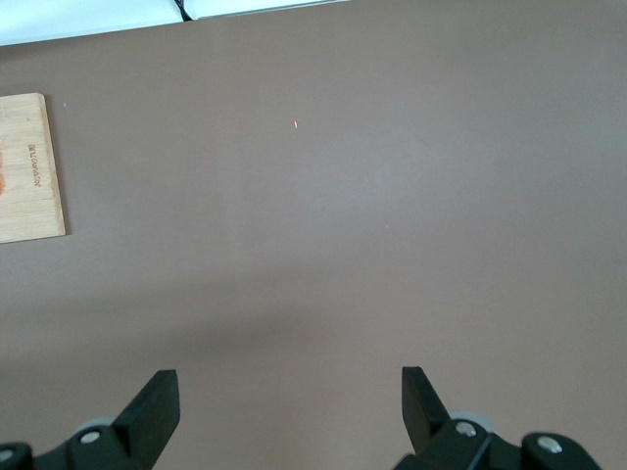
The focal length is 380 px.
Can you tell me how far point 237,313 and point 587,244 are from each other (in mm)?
612

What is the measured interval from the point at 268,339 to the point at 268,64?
1.530 ft

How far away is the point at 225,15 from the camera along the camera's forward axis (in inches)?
24.68

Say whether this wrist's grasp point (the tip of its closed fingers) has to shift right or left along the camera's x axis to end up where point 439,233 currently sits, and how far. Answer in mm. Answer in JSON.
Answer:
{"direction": "right", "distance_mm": 221}

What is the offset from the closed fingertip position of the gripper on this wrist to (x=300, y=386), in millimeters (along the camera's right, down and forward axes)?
(-16, 201, 494)

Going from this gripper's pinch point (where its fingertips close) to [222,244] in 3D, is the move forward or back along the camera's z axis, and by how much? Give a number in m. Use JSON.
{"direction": "forward", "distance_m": 0.482}

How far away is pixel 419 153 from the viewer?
2.091ft

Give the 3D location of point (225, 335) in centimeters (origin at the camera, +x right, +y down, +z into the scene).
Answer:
(-15.6, 17.1, 65.4)

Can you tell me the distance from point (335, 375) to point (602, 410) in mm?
473

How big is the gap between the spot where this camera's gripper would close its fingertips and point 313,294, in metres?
0.488

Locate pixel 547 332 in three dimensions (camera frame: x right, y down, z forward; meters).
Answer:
(0.401, 0.166, 0.651)

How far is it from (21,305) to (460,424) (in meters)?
0.782

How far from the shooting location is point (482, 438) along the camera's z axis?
100 mm

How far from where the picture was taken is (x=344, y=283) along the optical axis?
64.9cm

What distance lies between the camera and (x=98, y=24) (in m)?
0.626

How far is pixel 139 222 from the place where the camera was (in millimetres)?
644

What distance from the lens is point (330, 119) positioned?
0.635 meters

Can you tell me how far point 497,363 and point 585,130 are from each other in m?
0.424

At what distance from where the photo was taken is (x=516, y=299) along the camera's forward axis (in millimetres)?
649

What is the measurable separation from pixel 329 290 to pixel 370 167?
0.718 feet

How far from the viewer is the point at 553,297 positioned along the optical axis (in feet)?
2.127

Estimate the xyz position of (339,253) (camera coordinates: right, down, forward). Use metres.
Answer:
(0.040, 0.028, 0.646)
